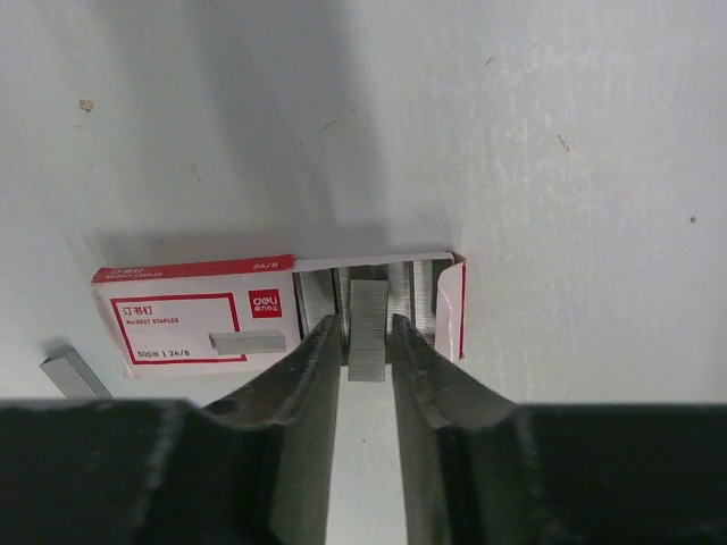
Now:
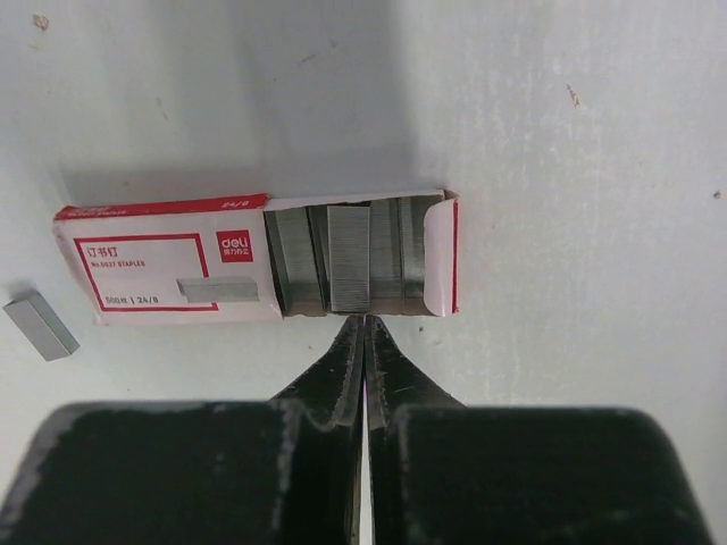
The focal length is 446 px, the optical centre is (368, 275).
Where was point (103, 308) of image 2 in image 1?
[135, 361]
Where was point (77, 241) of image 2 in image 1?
[114, 301]
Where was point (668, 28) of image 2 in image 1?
[639, 85]
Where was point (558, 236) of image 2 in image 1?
[559, 264]
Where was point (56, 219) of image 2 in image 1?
[94, 282]
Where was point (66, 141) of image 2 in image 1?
[102, 209]
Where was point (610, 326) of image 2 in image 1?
[610, 340]
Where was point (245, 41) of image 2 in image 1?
[272, 112]
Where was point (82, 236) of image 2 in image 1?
[118, 297]
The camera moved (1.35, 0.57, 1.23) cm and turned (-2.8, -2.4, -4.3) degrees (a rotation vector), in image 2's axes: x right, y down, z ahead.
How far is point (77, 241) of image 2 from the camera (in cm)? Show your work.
Same point in image 1: (114, 301)
Lens distortion: small
With the camera's turn undone = (114, 301) rotated by (2.8, 2.4, 4.3) degrees = (138, 261)
Disparity in x = 138 - 77 = 61 px
Pixels from centre = 138 - 368 = -230 px
Depth = (focal length * move right - pixels from centre * move ahead) / disparity = (446 * 1.35 - (-230) * 1.23) / 61 = (602.1 - (-282.9)) / 61 = 885 / 61 = 14.5 cm
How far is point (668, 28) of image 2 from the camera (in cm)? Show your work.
Same point in image 1: (639, 85)
Lens distortion: small
With the camera's turn undone = (639, 85) rotated by (2.8, 2.4, 4.3) degrees = (687, 76)
Disparity in y = 76 - 28 = 48 px
Pixels from centre = 76 - 275 = -199 px
Depth = (focal length * move down - pixels from centre * move ahead) / disparity = (446 * 0.57 - (-199) * 1.23) / 48 = (254.22 - (-244.77)) / 48 = 498.99 / 48 = 10.4 cm
